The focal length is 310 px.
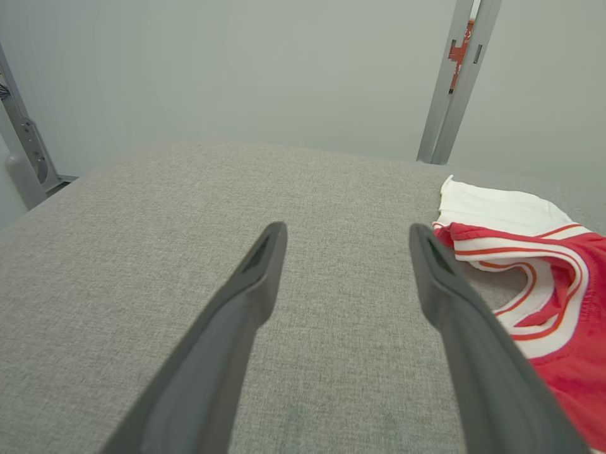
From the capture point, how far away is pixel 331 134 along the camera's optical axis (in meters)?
0.701

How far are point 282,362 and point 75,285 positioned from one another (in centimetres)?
15.5

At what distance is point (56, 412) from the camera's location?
0.162 m

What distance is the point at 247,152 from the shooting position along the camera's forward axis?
40.5 cm

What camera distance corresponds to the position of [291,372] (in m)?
0.175

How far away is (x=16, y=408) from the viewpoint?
0.163 meters

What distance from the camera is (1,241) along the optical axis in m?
0.272

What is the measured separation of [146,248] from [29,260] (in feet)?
0.277

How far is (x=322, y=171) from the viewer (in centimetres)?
36.2

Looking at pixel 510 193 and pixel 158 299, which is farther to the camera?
pixel 510 193

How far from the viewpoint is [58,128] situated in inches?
31.89

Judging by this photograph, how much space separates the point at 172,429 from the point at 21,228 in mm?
323

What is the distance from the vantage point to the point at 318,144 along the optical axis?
71.9 centimetres

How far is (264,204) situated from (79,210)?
6.62 inches

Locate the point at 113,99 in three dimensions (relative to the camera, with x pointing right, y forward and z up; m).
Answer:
(-0.435, 0.739, 0.296)

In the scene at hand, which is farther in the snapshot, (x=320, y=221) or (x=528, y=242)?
(x=320, y=221)

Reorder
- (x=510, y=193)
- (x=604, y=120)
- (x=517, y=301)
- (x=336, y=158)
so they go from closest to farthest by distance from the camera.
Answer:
(x=517, y=301) < (x=510, y=193) < (x=336, y=158) < (x=604, y=120)

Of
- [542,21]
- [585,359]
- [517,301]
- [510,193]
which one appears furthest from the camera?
[542,21]

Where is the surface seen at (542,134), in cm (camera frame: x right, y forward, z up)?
(53.1, 61.4, 20.6)

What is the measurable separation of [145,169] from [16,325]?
207mm

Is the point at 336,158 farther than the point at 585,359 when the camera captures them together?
Yes

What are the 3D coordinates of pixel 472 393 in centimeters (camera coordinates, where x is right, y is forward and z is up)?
(3.3, 5.7, -3.3)

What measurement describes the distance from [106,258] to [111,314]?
0.058 metres
